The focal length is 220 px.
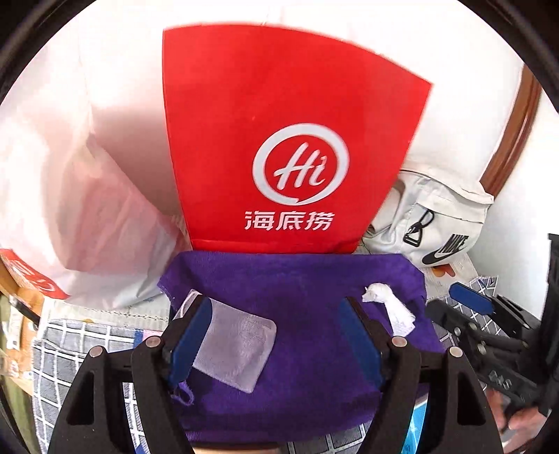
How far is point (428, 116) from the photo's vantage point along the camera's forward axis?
255mm

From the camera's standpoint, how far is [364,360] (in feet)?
0.242

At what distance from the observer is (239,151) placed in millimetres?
159

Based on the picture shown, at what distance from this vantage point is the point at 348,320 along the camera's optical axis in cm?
10.0

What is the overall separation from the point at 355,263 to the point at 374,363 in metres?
0.232

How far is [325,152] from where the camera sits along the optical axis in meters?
0.168

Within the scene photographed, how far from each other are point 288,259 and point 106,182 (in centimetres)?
21.9

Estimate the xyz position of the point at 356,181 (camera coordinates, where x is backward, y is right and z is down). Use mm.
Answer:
(-197, 80, -61)

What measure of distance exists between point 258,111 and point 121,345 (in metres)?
0.282

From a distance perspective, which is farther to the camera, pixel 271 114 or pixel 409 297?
pixel 409 297

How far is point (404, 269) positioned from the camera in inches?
11.22

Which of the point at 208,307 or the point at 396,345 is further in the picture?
the point at 208,307

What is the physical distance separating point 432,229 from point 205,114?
1.096 ft

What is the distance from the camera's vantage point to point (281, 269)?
269mm

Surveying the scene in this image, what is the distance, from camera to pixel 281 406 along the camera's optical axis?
0.579ft

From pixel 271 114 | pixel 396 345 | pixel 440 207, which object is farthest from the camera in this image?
pixel 440 207

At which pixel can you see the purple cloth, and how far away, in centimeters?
(297, 279), 27.6 centimeters

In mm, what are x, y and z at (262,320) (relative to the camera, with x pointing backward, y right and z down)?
(-234, -15, 88)
